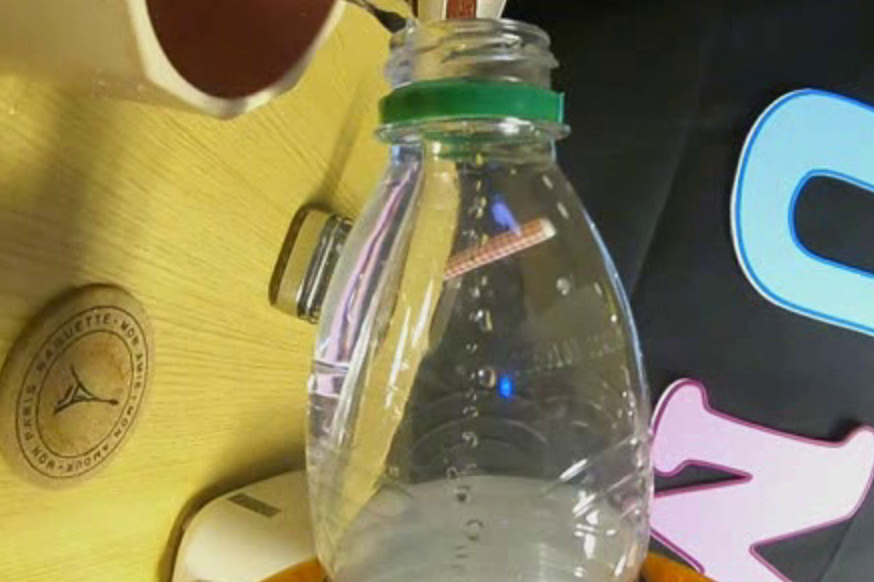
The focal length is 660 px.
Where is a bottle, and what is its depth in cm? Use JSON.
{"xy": [481, 481], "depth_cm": 9.4}
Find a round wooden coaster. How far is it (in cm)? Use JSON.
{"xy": [71, 385], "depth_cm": 22.3}
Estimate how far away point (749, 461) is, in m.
0.63
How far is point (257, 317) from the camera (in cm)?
38.2
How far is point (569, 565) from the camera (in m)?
0.10
